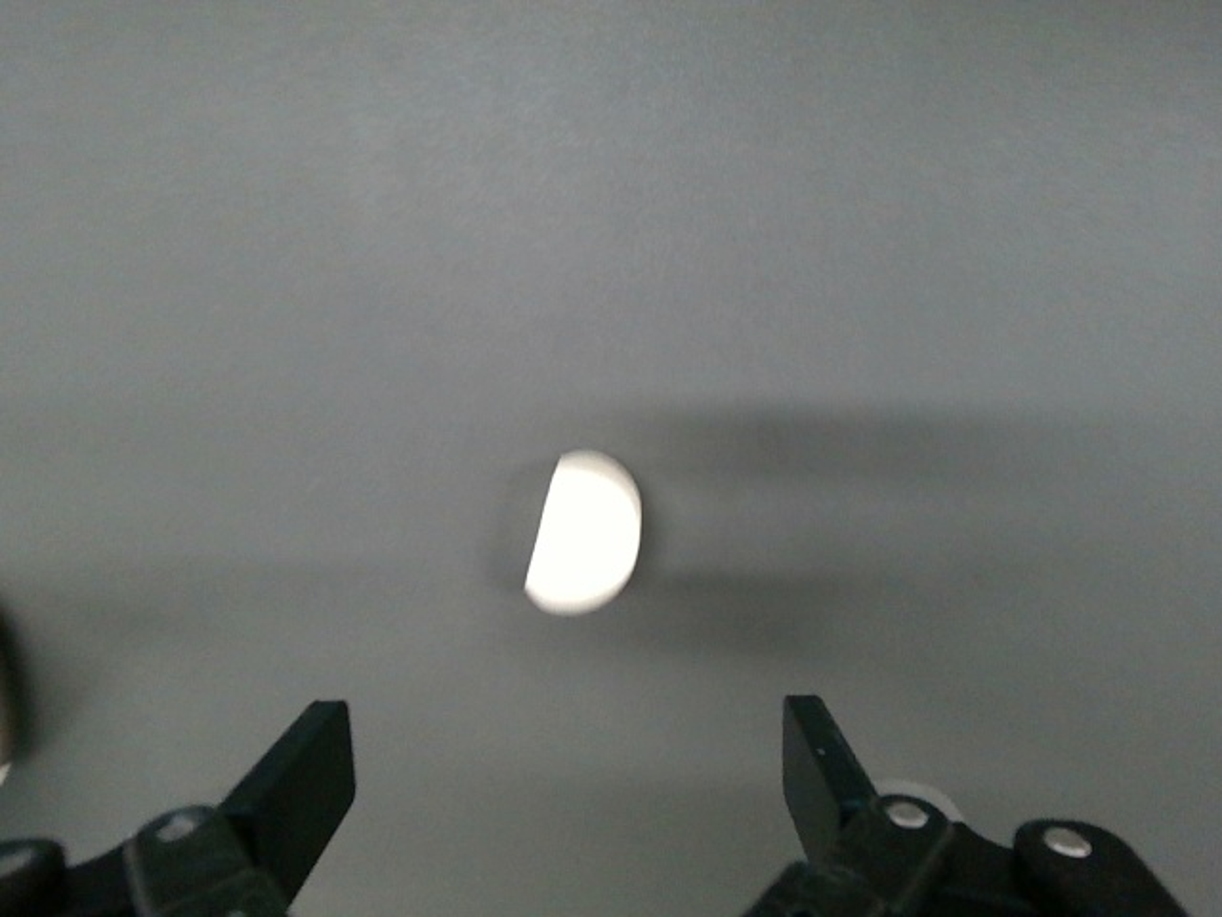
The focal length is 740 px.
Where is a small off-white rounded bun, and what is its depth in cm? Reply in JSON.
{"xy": [587, 545], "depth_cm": 30.6}
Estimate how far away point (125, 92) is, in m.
0.295
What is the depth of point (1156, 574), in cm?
32.7
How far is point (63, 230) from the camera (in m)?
0.309
